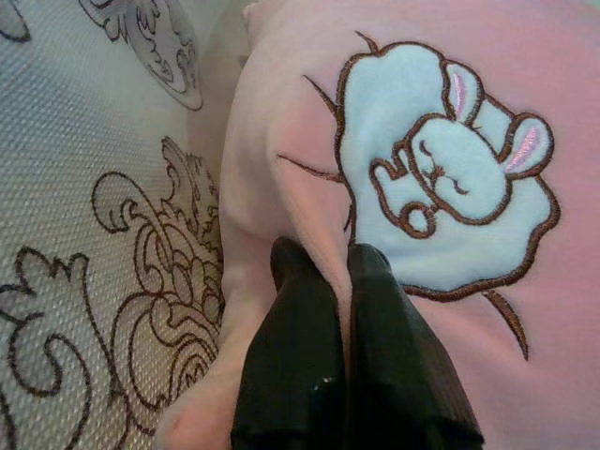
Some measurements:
Q: distance between the spot at <168, 251> and the spot at <76, 322>, in cm? No need to be exact.
Answer:
4
Find the real distance, not the image one, between the spot at <385, 241> and the spot at <172, 396>. I need it in cm. No need to be exact.
Answer:
8
I'd like the distance from the camera to the spot at <72, 291>. I need it in cm. No need to be exact.
Answer:
10
For the log: distance between the spot at <564, 107> and the spot at <129, 353>, in cm? No need to be exact.
Answer:
15
Is the spot at <564, 107> nearer than 30 cm to the camera or not?
Answer:
Yes
How far back from the lens is the spot at <168, 251>, in cm? No need to be exact.
Answer:
13
